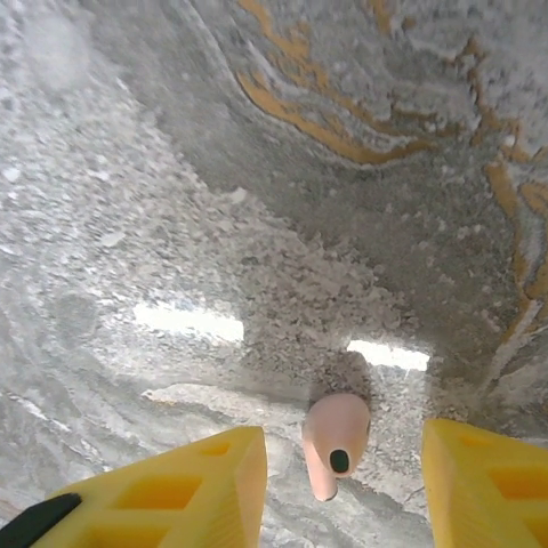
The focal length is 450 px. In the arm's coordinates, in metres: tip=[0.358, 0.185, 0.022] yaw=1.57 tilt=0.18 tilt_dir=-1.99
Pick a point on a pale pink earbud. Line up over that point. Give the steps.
Pale pink earbud: at (335, 430)
Going straight down, the gripper lands at: (343, 443)
Error right in the image ≈ -0.001 m
Error up in the image ≈ 0.005 m
Image right, in the arm's axes = (cos(yaw), sin(yaw)) = (cos(1.57), sin(1.57)) = (0.001, 1.000)
Image up, in the arm's axes = (-sin(yaw), cos(yaw)) = (-1.000, 0.001)
Move = error right · image right + error up · image up = -0.001 · (0.001, 1.000) + 0.005 · (-1.000, 0.001) = (-0.005, -0.001) m
Goal = tip + move = (0.358, 0.185) + (-0.005, -0.001) = (0.353, 0.184) m
Distance to move = √((-0.005)² + (-0.001)²) = 0.005 m
Lined up to begin with (within 0.02 m)? 0.005 < 0.02, so yes
